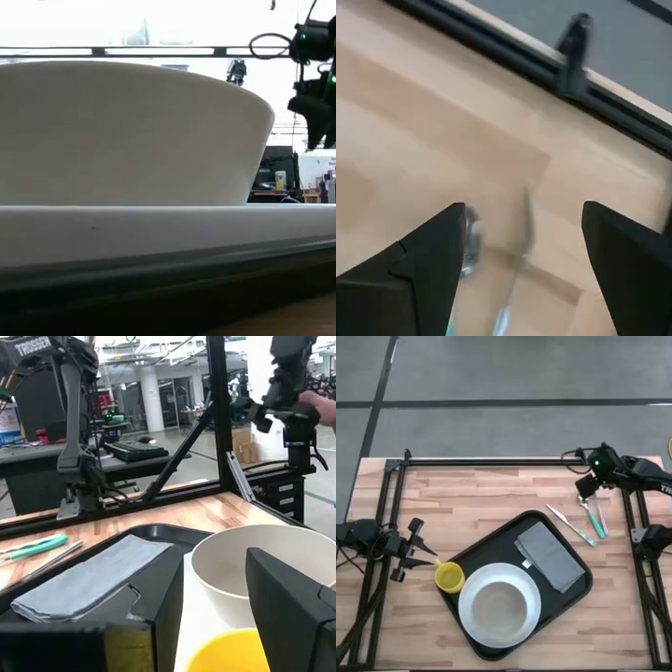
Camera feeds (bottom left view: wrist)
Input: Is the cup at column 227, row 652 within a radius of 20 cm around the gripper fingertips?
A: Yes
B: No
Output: A
